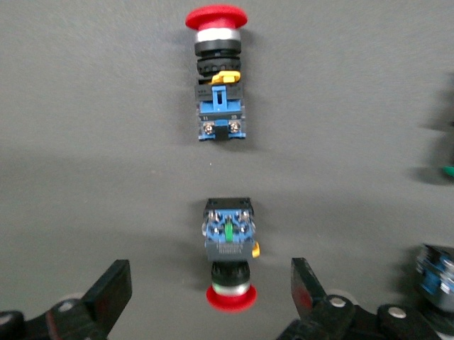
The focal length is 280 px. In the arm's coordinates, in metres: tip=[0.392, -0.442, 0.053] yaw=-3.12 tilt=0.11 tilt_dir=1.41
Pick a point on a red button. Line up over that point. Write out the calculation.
Red button: at (213, 15)
Spot straight below the gripper: (215, 251)
Gap right in the image ≈ 0.004 m
Gap up in the image ≈ 0.152 m
Image right, in the arm's axes = (cos(yaw), sin(yaw)) = (cos(-3.12), sin(-3.12)) = (-1.000, -0.022)
Image up, in the arm's axes = (-sin(yaw), cos(yaw)) = (0.022, -1.000)
Move = gap right × image right + gap up × image up = 0.004 × (-1.000, -0.022) + 0.152 × (0.022, -1.000) = (-0.001, -0.152) m
New position = tip + move = (0.392, -0.442) + (-0.001, -0.152) = (0.391, -0.594) m
Distance to move = √((-0.001)² + (-0.152)²) = 0.152 m
Already lined up (within 0.02 m)? 0.152 ≥ 0.02, so no
